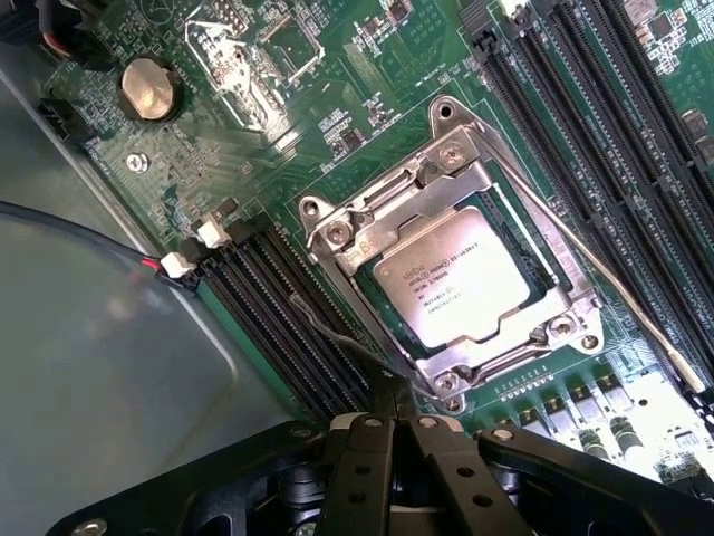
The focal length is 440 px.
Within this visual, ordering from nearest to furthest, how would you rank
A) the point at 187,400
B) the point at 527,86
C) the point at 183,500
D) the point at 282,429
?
the point at 183,500 < the point at 282,429 < the point at 527,86 < the point at 187,400

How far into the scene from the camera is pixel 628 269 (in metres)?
0.143

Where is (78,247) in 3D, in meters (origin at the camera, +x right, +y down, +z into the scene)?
(-0.096, -0.009, 0.150)

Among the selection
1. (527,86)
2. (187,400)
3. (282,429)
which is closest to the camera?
(282,429)

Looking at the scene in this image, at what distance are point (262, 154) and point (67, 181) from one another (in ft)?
0.242

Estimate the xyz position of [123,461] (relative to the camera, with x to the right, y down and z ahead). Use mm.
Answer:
(-67, 54, 125)

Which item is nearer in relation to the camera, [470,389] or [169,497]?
[169,497]

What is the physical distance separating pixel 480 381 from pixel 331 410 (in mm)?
64

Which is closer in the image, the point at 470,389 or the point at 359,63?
the point at 359,63

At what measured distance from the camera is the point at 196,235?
0.174 meters

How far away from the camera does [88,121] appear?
16.7cm

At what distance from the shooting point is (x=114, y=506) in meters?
0.076

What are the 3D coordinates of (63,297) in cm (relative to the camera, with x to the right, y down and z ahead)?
(-9.1, 0.8, 13.5)

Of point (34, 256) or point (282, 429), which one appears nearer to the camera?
point (282, 429)

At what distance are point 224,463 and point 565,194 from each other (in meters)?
0.124

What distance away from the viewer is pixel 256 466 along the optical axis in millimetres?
91

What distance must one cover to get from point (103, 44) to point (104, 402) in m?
0.124

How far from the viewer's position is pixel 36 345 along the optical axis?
4.78 inches

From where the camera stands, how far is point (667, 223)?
136mm

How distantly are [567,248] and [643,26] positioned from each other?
0.218 ft

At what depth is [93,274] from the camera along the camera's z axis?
14.9 centimetres

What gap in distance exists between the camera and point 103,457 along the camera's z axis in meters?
0.121

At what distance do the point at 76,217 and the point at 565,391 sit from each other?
191 mm
